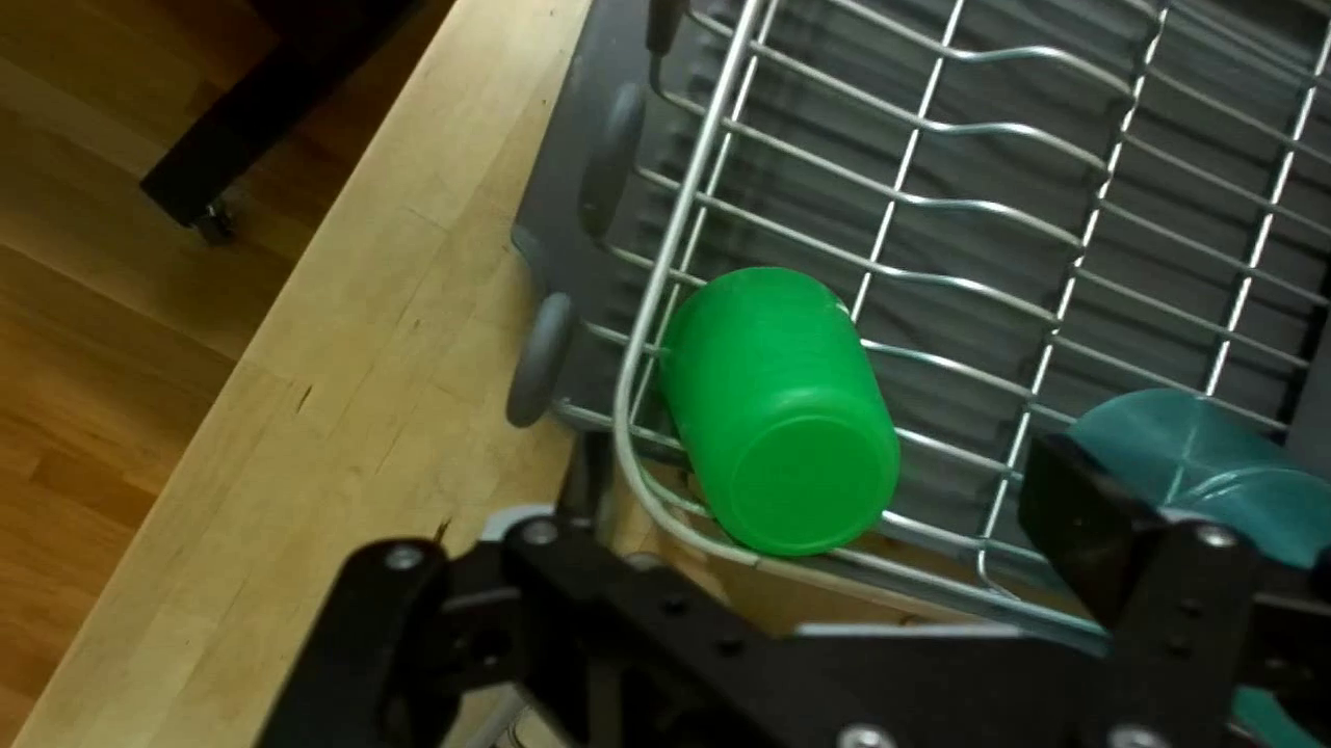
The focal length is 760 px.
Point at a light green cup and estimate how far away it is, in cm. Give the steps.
Pixel: (770, 385)
Endpoints: (685, 448), (873, 374)
Apparent size = √((873 − 685)² + (448 − 374)²) = 202 px
Real size ≈ 6.0 cm
Depth = focal length × real size ÷ apparent size = 760 × 6.0 ÷ 202 = 22.6 cm
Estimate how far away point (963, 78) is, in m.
0.311
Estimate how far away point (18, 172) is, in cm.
112.5
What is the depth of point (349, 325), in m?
0.315
